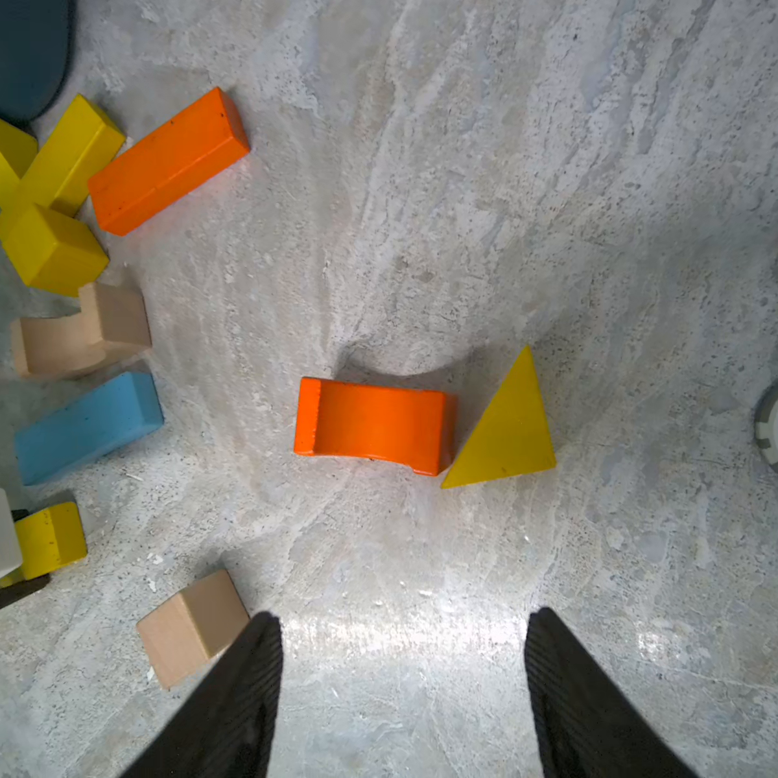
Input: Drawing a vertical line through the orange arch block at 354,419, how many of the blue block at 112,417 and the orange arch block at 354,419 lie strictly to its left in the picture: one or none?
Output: one
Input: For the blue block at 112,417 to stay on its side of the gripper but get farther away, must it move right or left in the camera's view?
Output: left
